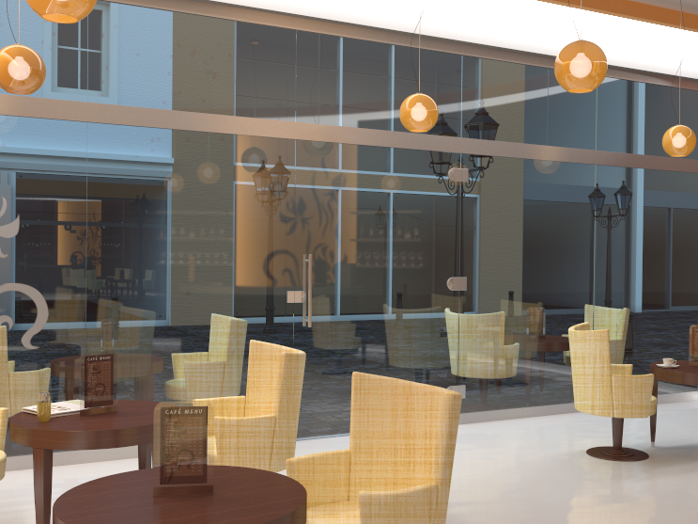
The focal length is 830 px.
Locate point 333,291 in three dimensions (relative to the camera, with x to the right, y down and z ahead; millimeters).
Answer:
(-126, 248, 7081)

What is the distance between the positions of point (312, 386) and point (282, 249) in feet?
3.85

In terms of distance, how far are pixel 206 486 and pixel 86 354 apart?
1742mm

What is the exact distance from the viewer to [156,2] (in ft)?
21.0

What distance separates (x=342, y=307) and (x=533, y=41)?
3159mm

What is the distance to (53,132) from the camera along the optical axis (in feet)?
20.0

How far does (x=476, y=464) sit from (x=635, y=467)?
1.18 metres

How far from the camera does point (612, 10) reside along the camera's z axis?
7740 mm

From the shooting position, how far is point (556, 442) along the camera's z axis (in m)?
6.91

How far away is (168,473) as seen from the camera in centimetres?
299

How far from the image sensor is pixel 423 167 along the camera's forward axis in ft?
24.5

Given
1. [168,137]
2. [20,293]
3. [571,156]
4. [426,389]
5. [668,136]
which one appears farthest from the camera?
[571,156]

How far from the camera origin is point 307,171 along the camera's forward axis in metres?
6.96

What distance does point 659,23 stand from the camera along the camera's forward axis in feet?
26.4

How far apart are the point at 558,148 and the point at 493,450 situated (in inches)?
124

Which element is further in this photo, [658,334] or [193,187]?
[658,334]

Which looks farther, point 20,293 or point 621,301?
point 621,301

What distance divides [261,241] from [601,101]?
3.93 metres

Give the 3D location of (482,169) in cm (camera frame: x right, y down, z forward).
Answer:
(125, -86, 774)

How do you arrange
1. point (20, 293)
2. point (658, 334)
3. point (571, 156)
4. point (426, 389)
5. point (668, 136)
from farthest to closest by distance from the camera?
1. point (658, 334)
2. point (571, 156)
3. point (668, 136)
4. point (20, 293)
5. point (426, 389)

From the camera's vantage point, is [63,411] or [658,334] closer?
[63,411]

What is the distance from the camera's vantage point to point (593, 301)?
8364mm

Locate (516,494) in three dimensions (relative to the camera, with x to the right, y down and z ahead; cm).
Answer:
(109, 152, 538)
